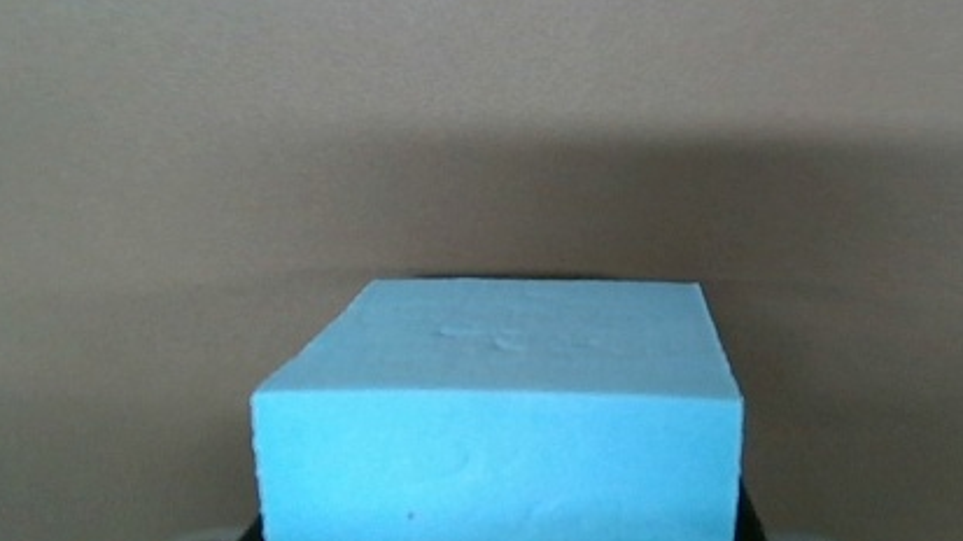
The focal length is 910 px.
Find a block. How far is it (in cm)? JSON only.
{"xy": [495, 460], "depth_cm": 11.0}
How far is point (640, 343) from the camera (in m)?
0.130
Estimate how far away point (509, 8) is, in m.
0.169
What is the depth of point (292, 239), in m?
0.177
